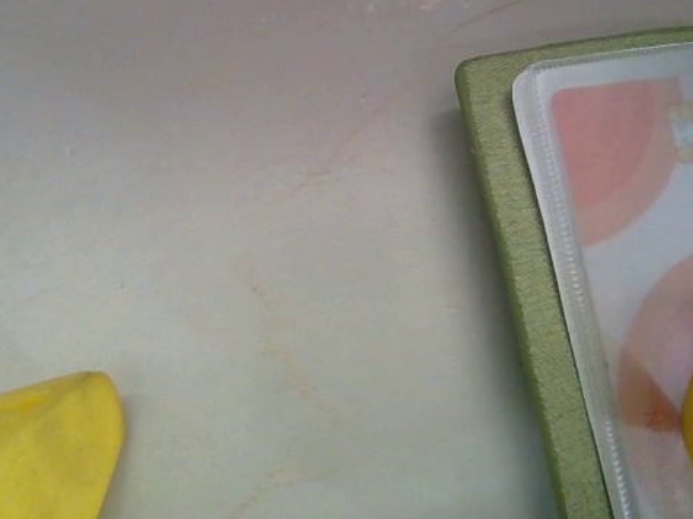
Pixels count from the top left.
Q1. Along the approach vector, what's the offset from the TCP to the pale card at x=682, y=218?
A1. 2.2 cm

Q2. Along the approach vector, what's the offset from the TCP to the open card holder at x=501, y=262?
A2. 2.3 cm

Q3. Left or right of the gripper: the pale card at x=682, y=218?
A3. Right

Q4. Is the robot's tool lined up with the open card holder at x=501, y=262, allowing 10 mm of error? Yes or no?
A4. No

